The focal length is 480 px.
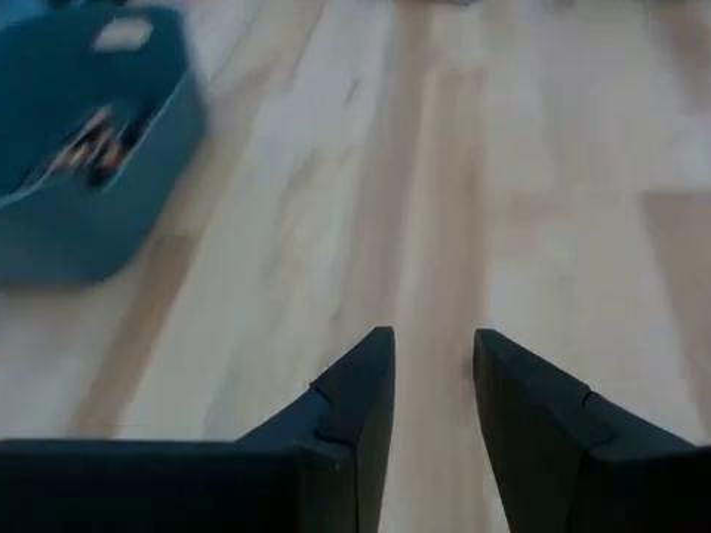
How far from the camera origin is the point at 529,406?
7.1 centimetres

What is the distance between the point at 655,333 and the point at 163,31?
14.71 inches

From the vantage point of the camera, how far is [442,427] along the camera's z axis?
0.21 m

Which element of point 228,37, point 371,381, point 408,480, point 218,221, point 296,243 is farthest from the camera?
point 228,37

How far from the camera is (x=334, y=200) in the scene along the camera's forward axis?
1.036ft

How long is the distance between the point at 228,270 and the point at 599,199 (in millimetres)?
225

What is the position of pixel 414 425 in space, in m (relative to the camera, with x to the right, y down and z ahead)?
(0.027, 0.073, 0.216)

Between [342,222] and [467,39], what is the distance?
22.3cm

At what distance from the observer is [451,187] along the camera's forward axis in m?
0.30

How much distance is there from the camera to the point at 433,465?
0.669 feet

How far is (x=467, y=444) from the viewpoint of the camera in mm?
206

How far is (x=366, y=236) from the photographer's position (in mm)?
292

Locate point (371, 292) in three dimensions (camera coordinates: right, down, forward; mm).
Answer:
(9, 14, 266)

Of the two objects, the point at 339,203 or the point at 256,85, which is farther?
the point at 256,85

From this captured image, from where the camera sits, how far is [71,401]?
0.26m

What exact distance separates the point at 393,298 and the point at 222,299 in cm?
10.0

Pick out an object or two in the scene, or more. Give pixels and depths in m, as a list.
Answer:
- bin (48, 148): 0.382 m

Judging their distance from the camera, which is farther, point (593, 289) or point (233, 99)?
point (233, 99)
